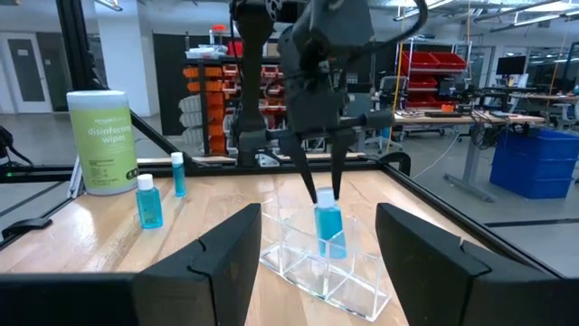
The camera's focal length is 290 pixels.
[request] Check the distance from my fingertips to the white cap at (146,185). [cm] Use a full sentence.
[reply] The white cap at (146,185) lies roughly 44.1 cm from the fingertips.
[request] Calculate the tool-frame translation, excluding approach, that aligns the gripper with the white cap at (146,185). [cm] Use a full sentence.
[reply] To center the white cap at (146,185) on the tool axis, the gripper moves 24.7 cm left and 14.2 cm down.
